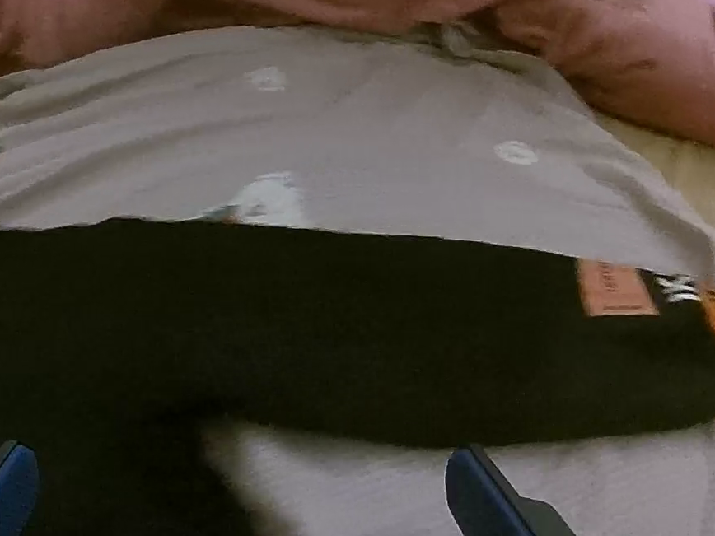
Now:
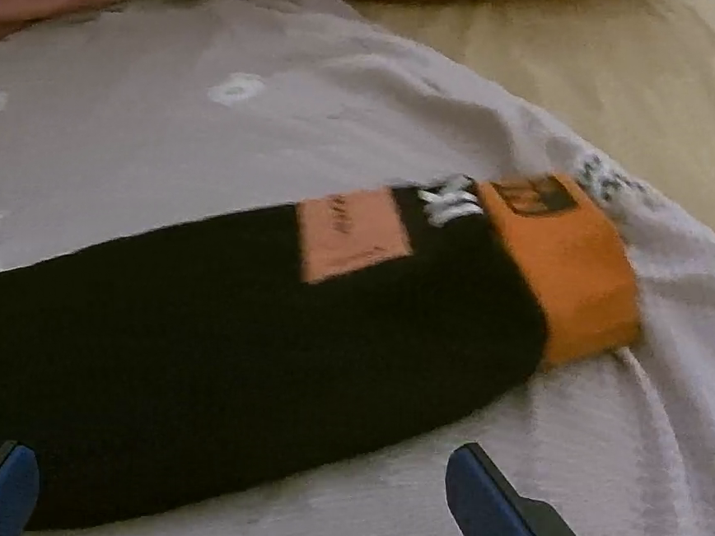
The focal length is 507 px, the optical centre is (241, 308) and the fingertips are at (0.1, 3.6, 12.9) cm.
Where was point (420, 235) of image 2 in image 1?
[662, 306]
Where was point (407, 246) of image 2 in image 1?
[656, 310]
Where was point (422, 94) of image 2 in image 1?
[657, 205]
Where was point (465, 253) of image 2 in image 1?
[691, 325]
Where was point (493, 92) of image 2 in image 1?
[699, 219]
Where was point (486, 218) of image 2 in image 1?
[701, 307]
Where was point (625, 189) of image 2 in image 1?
out of view
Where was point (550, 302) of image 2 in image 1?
out of view
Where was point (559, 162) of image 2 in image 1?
out of view
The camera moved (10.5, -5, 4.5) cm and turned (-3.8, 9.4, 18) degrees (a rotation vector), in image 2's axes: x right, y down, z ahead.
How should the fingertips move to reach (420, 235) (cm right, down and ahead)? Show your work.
In image 1: (662, 306)
Lens distortion: too large to triangulate
Depth by eye ≈ 18.5 cm
Right of the camera ≈ 6.9 cm
Down from the camera ≈ -2.8 cm
From the fingertips = (right, down, depth) - fingertips = (6.9, -2.8, 18.5) - (0.1, 3.6, 12.9) = (6.8, -6.4, 5.6) cm
Between the fingers? no
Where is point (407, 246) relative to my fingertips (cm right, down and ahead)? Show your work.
In image 1: (656, 310)
Lens distortion: too large to triangulate
Depth by eye ≈ 18.5 cm
Right of the camera ≈ 6.3 cm
Down from the camera ≈ -2.4 cm
From the fingertips = (right, down, depth) - fingertips = (6.3, -2.4, 18.5) - (0.1, 3.6, 12.9) = (6.2, -6.0, 5.6) cm
Between the fingers? no
